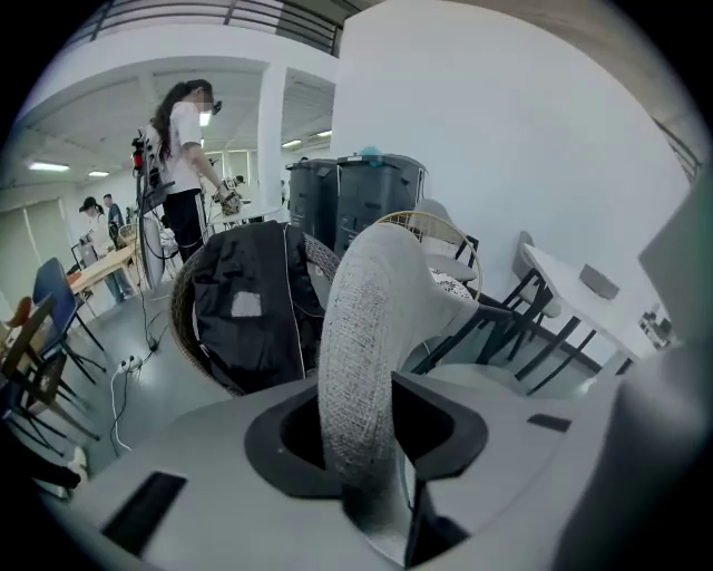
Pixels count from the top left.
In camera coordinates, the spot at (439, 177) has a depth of 51.4 in.
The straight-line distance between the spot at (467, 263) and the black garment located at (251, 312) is 57.3 in.
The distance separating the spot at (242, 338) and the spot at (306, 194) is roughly 63.0 in.
